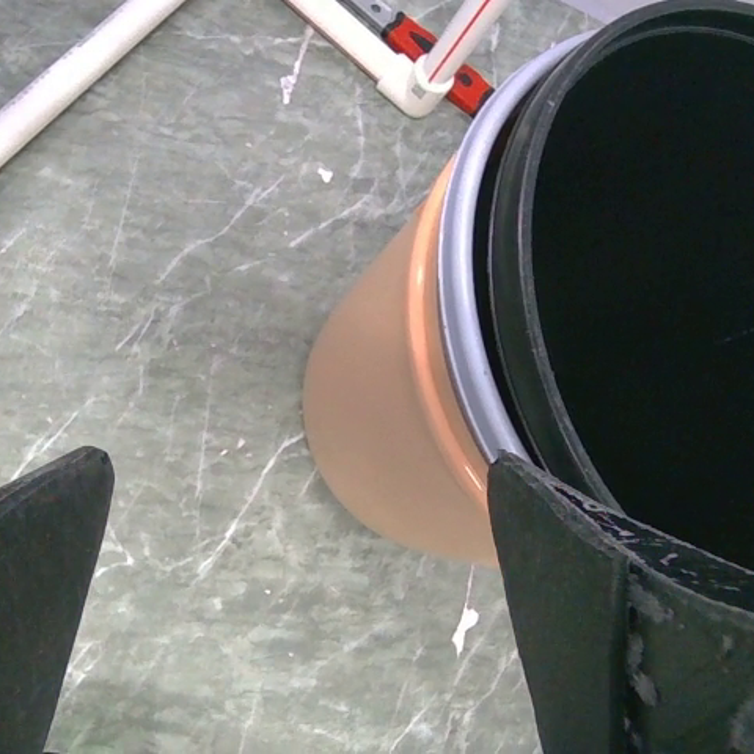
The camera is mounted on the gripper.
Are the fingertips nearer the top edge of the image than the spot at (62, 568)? yes
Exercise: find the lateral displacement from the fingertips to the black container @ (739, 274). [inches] 8.9 in to the right
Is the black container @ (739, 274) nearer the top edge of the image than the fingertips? yes
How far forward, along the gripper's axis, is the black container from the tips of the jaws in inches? 7.6 in
